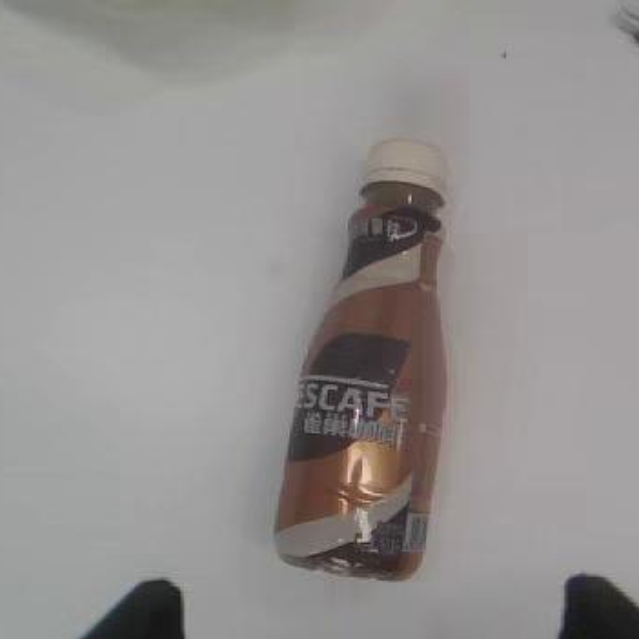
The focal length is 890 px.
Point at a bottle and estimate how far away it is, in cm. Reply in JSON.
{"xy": [372, 392], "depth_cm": 31.6}
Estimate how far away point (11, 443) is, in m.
0.367
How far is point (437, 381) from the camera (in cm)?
33.3
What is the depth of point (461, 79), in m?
0.381
